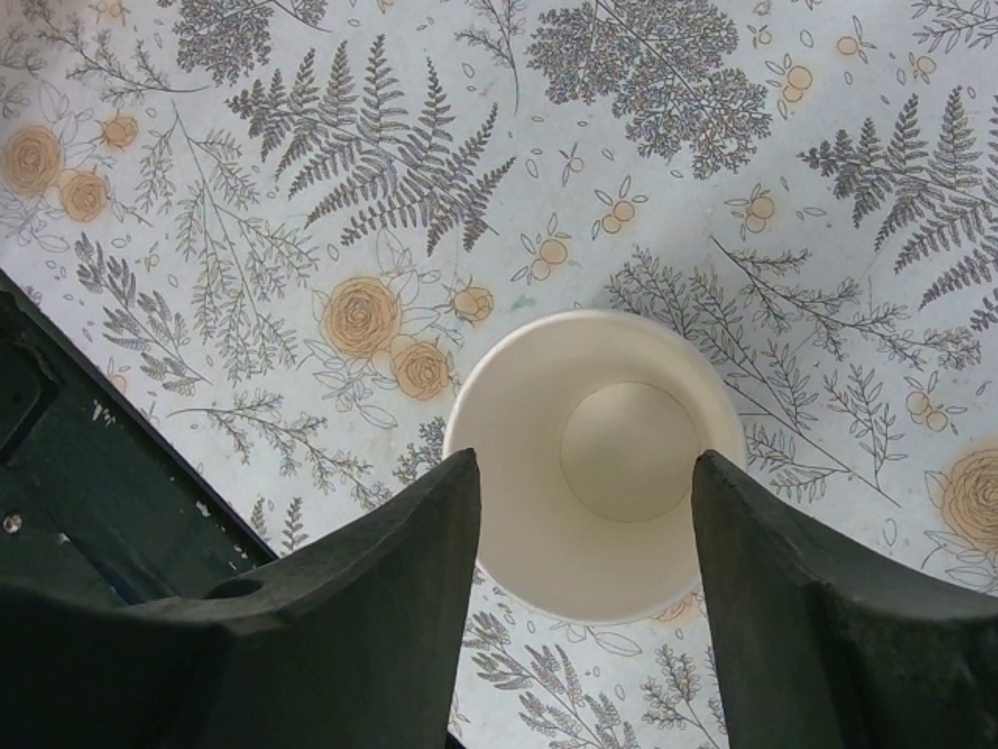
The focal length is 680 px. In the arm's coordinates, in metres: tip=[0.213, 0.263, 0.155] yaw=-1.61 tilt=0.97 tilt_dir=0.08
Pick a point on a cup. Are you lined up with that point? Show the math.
Cup: pixel (593, 406)
Going straight down, the gripper lands at: (650, 452)
Gap right in the image ≈ -0.025 m
Gap up in the image ≈ 0.020 m
Image right, in the arm's axes = (cos(yaw), sin(yaw)) = (cos(-1.61), sin(-1.61)) = (-0.039, -0.999)
Image up, in the arm's axes = (-sin(yaw), cos(yaw)) = (0.999, -0.039)
Move = gap right × image right + gap up × image up = -0.025 × (-0.039, -0.999) + 0.020 × (0.999, -0.039) = (0.021, 0.024) m
New position = tip + move = (0.213, 0.263) + (0.021, 0.024) = (0.234, 0.287) m
Length of the move = √(0.021² + 0.024²) = 0.032 m
Lined up (within 0.02 m)? 0.032 ≥ 0.02, so no
